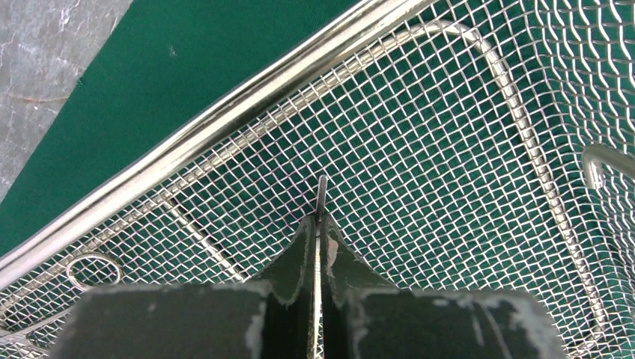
Question: From the camera, how far is point (41, 87)? I need it in cm. Use a full sentence.
Answer: Seen from the camera, point (41, 87) lies at a depth of 13.3cm.

Question: Which is further into the scene, point (341, 112) or point (387, 271)? Use a full sentence.
Answer: Comparing point (387, 271) and point (341, 112), the more distant object is point (387, 271).

Question: whats closer to the camera point (294, 156) or point (598, 274)
Use a full sentence.
Answer: Between point (294, 156) and point (598, 274), the one closer to the camera is point (294, 156).

Question: Give me the depth of point (242, 167). I need it in cm. Use a full sentence.
Answer: In camera coordinates, point (242, 167) has a depth of 14.4cm.

Question: distance from camera to point (196, 68)? I need it in cm. Use a full sentence.
Answer: The photo places point (196, 68) at a depth of 12.7cm.

